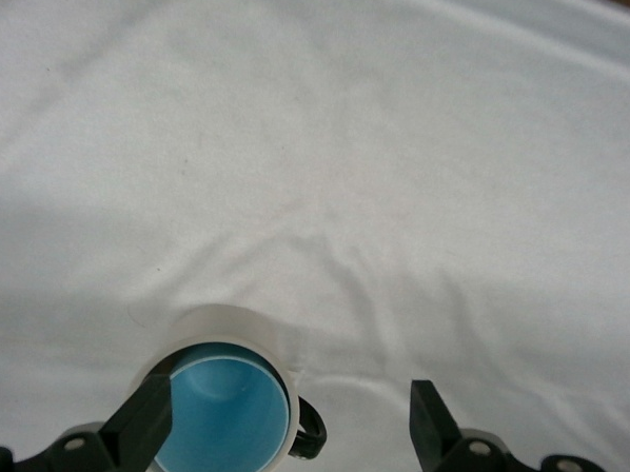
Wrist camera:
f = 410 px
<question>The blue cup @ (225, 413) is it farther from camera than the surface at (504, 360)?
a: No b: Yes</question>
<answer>a</answer>
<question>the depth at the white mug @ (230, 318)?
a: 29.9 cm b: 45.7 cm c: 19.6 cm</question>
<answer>a</answer>
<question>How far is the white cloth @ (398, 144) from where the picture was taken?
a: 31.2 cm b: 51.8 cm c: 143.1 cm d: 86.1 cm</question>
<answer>a</answer>
